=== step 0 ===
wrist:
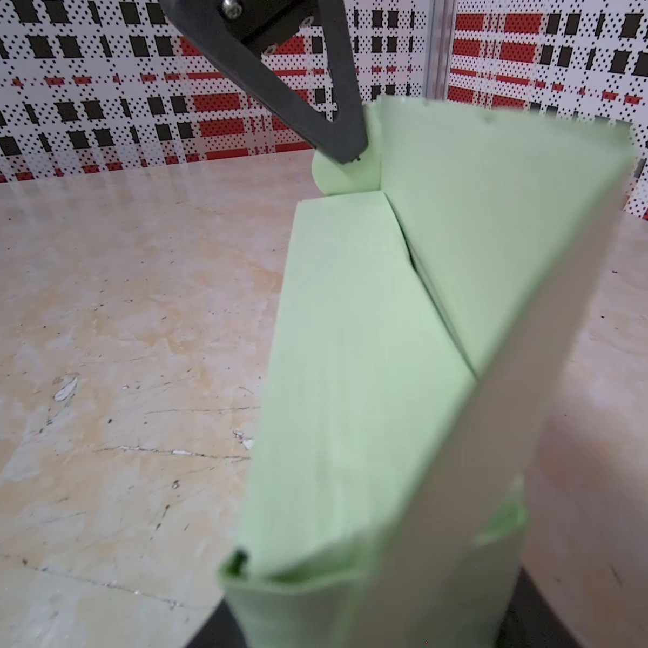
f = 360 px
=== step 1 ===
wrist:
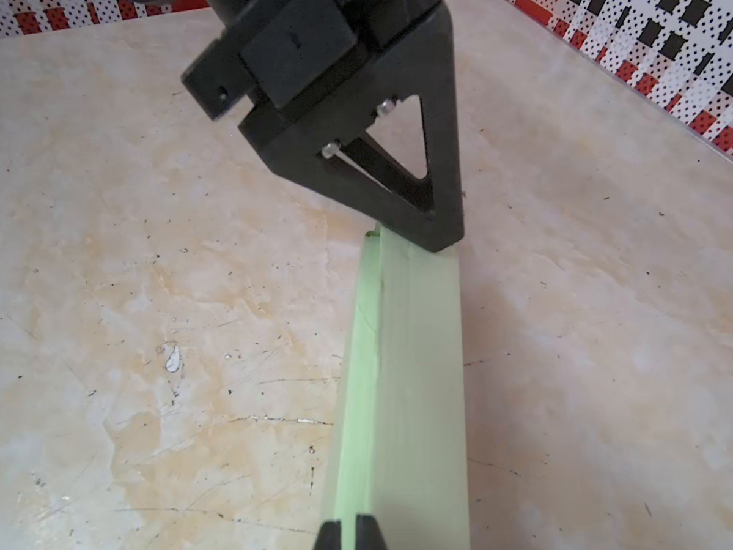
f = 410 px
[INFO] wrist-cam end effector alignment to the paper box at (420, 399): right by 0.027 m / up by 0.002 m
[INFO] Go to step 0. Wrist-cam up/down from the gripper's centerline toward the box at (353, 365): up
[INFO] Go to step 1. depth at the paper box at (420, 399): 0.136 m
